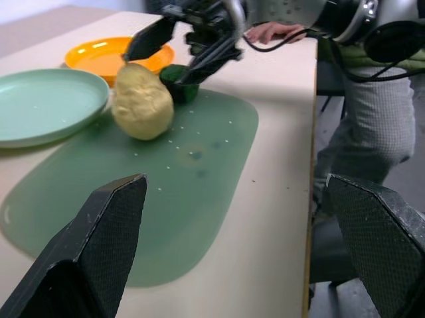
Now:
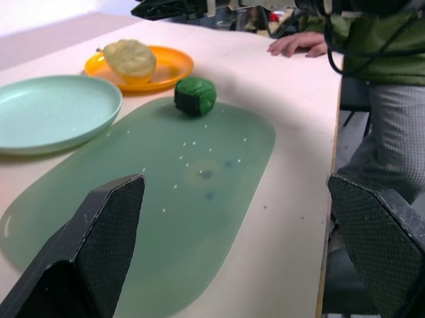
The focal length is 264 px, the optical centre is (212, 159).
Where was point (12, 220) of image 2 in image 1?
[13, 208]
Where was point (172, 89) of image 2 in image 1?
[156, 77]
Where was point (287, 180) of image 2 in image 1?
[272, 156]
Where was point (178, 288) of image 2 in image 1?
[180, 256]
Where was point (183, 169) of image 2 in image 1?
[174, 152]
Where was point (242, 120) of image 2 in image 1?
[226, 104]
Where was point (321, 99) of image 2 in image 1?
[298, 81]
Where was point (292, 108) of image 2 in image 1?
[272, 91]
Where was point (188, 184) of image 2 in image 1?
[181, 165]
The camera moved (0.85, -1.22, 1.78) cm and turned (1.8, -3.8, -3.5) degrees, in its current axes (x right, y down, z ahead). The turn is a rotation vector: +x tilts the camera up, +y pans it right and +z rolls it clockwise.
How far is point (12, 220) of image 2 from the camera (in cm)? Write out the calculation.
In image 1: (13, 208)
Lens distortion: small
Corrected for the turn = (13, 208) rotated by (-1.8, 3.8, 3.5) degrees = (35, 203)
Parallax in x = 35 - 12 = 23 px
Pixels from centre = 35 - 212 = -177 px
Depth = (focal length * move right - pixels from centre * move ahead) / parallax = (264 * 0.85 - (-177) * 1.78) / 23 = (224.4 - (-315.06)) / 23 = 539.46 / 23 = 23.5 cm
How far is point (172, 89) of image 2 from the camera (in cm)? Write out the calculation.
In image 1: (156, 77)
Lens distortion: small
Corrected for the turn = (156, 77) rotated by (-1.8, 3.8, 3.5) degrees = (179, 84)
Parallax in x = 179 - 172 = 7 px, too small to triangulate
Depth: about 44.5 cm
